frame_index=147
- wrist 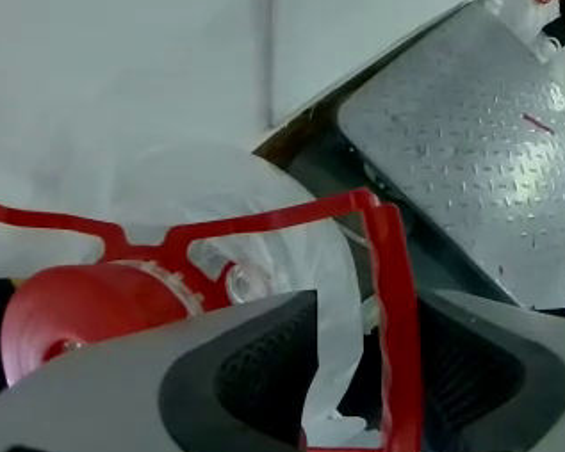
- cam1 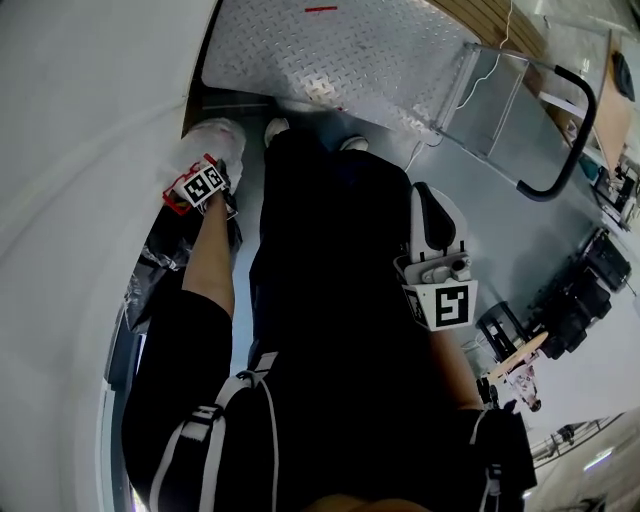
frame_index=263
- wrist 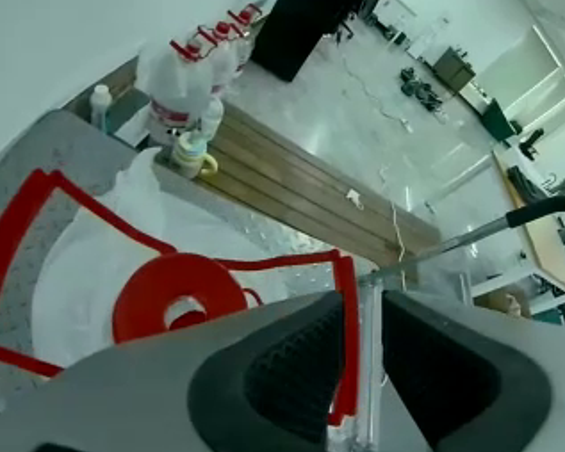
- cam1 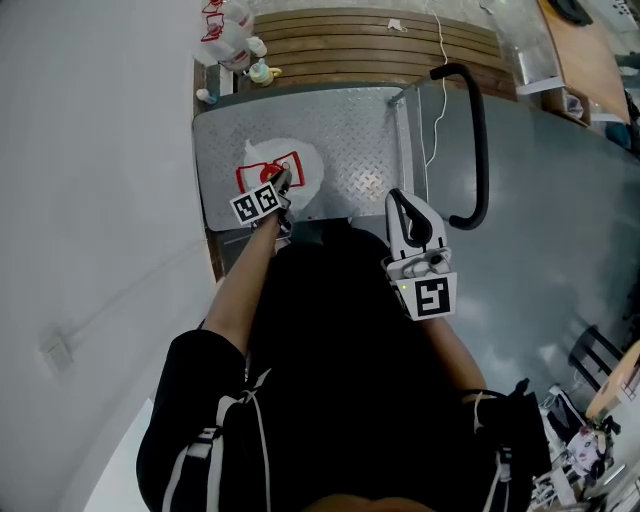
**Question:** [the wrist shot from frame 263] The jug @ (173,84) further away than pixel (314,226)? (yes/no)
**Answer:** No.

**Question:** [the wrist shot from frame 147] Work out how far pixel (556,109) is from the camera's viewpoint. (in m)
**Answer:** 0.423 meters.

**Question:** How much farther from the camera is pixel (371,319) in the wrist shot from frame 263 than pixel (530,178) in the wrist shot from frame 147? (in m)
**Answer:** 0.377 meters.

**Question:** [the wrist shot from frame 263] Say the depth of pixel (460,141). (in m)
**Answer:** 3.441 meters.

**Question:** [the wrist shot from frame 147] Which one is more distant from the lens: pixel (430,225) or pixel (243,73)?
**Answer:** Pixel (430,225).

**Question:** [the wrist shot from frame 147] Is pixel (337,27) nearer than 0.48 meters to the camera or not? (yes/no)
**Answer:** Yes.

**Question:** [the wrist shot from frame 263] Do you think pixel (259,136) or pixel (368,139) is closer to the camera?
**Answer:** Pixel (259,136).

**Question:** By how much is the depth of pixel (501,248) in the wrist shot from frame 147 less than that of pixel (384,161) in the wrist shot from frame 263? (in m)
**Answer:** 1.682 meters.

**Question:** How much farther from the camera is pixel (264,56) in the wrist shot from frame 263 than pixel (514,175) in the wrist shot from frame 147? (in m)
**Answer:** 1.376 meters.

